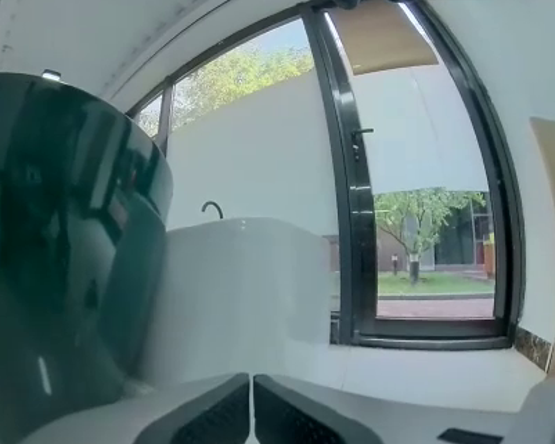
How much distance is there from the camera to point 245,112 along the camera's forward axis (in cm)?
178.3

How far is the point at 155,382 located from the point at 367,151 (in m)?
1.624

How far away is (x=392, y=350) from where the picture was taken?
996 mm

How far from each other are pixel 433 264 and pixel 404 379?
674 millimetres

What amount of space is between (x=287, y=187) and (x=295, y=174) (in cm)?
10.3

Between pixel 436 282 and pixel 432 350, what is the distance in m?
0.391

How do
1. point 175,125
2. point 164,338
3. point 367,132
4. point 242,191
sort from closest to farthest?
point 164,338
point 367,132
point 242,191
point 175,125

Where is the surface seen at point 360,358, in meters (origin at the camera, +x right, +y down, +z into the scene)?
(0.472, 0.713, 0.944)

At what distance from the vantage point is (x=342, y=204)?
4.111 feet

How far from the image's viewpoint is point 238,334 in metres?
0.459

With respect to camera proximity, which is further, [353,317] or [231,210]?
[231,210]

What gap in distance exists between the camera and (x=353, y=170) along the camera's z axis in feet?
4.235

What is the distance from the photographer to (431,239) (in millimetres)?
1111

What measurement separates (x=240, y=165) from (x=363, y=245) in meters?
1.112

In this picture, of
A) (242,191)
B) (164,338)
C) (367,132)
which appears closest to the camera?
(164,338)

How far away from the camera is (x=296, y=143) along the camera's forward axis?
151.8 cm

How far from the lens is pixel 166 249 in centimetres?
57.8

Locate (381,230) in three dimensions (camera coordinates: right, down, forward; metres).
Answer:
(0.622, 0.033, 1.217)

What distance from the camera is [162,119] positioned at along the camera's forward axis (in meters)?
2.284

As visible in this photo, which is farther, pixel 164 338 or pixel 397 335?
pixel 397 335

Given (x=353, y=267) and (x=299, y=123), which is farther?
(x=299, y=123)

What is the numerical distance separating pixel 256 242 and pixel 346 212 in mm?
869

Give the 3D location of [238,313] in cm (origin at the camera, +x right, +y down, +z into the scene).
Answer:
(-9.3, 22.3, 47.2)
